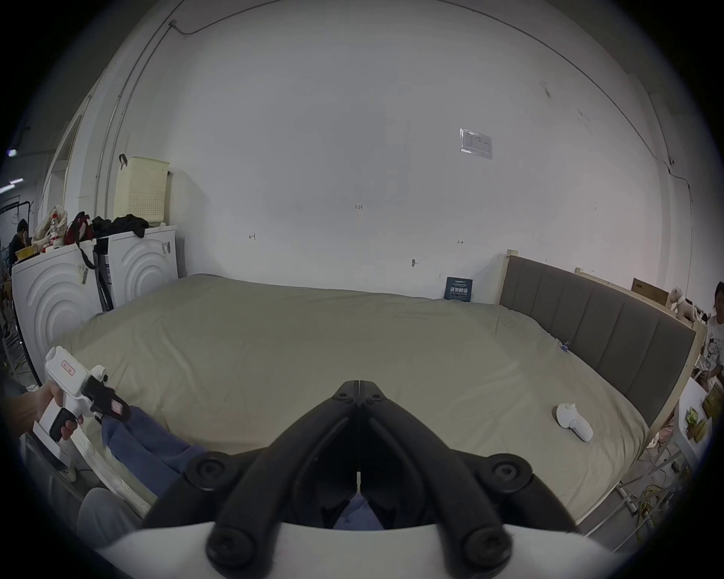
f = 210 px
Give the 3D distance separating the spot at (524, 395) and the spot at (428, 342). Measure in millimeters.
345 millimeters.
What is the distance between the camera and the spot at (287, 272), in millimeters?
1221 millimeters.
Distance of the spot at (299, 253) from the lens, in millimeters?
1191 millimeters.
Which object has the greater depth, the spot at (524, 395) or the spot at (343, 192)?
The spot at (343, 192).
depth of the spot at (382, 238)
Measure in millimeters.
1156 millimeters.
how far away is the spot at (428, 342) from the camera in this shot
Measure in millimeters.
665 millimeters.
Judging from the image, how far is the spot at (287, 272) from the spot at (299, 253), in millimeters?
142 millimeters.
Can you tell how far the spot at (534, 206) is from the camera, in millimeters?
1049 millimeters.
